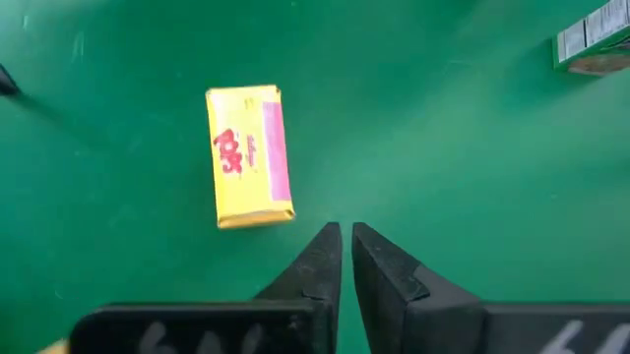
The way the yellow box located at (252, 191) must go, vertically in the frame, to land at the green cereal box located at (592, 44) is up.
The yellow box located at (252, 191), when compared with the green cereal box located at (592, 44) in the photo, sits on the left.
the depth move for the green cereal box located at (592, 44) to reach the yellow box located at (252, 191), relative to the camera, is closer
